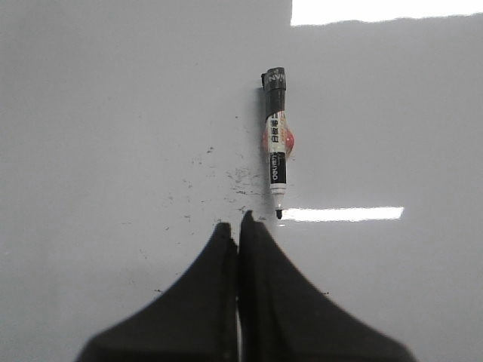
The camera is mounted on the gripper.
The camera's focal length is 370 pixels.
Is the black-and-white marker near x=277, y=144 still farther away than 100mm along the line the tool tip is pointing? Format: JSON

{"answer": true}

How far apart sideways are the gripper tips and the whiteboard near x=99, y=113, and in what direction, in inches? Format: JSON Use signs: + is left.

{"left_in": 5.3}

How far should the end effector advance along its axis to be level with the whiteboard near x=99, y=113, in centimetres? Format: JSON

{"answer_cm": 26.3}

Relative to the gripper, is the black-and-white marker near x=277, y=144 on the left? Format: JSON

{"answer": false}

